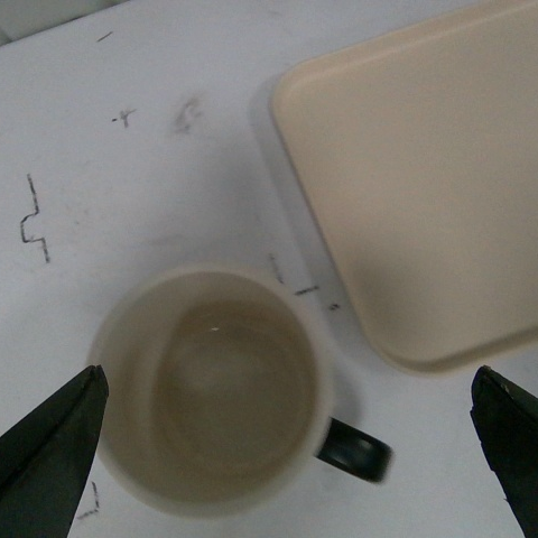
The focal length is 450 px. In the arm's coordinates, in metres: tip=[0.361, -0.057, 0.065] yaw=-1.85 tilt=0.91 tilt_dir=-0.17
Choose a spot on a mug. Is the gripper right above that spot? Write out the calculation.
Mug: at (218, 387)
Going straight down, the gripper lands at: (287, 418)
Gap right in the picture ≈ -0.038 m
Gap up in the picture ≈ 0.017 m
Picture right, in the arm's axes = (cos(yaw), sin(yaw)) = (cos(-1.85), sin(-1.85)) = (-0.276, -0.961)
Picture up, in the arm's axes = (-sin(yaw), cos(yaw)) = (0.961, -0.276)
Move = gap right · picture right + gap up · picture up = -0.038 · (-0.276, -0.961) + 0.017 · (0.961, -0.276) = (0.027, 0.032) m
Goal = tip + move = (0.361, -0.057) + (0.027, 0.032) = (0.388, -0.025) m
Length of the move = √(0.027² + 0.032²) = 0.042 m
Lined up (within 0.02 m)? 0.042 ≥ 0.02, so no
